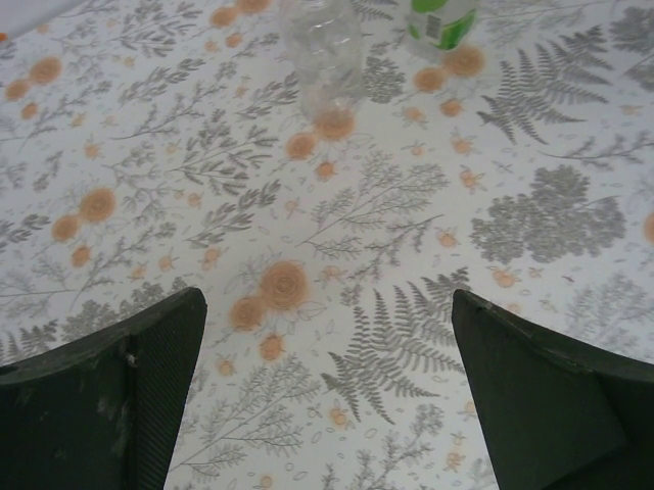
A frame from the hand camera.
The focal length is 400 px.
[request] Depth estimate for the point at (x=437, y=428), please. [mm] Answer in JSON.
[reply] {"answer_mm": 322}
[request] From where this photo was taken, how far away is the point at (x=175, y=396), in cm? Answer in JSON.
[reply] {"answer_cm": 12.2}
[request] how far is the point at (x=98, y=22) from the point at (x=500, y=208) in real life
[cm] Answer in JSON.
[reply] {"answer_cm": 51.5}
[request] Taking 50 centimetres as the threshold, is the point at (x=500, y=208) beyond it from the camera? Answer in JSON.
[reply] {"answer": false}
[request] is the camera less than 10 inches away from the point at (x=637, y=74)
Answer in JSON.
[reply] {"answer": false}
